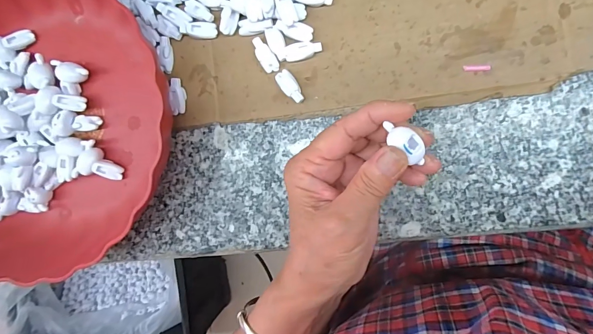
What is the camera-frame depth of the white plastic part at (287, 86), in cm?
26.2
